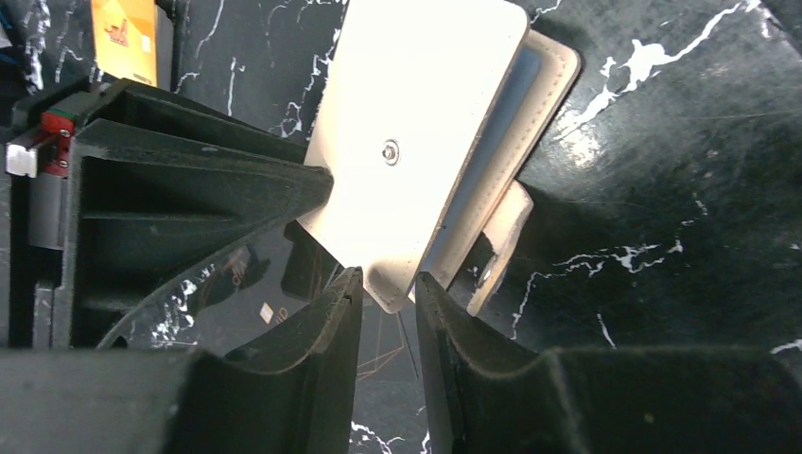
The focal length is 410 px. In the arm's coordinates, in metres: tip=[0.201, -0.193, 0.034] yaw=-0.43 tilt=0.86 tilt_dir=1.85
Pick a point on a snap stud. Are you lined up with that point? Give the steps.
Snap stud: at (390, 149)
Spot straight below the gripper: (387, 279)
Error right in the image ≈ 0.002 m
Error up in the image ≈ 0.047 m
Image right, in the arm's axes = (cos(yaw), sin(yaw)) = (cos(-0.43), sin(-0.43)) = (0.909, -0.417)
Image up, in the arm's axes = (-sin(yaw), cos(yaw)) = (0.417, 0.909)
Move = error right × image right + error up × image up = 0.002 × (0.909, -0.417) + 0.047 × (0.417, 0.909) = (0.021, 0.042) m
Goal = tip + move = (0.201, -0.193) + (0.021, 0.042) = (0.222, -0.151) m
Length of the move = √(0.021² + 0.042²) = 0.047 m
Lined up (within 0.02 m)? 0.047 ≥ 0.02, so no
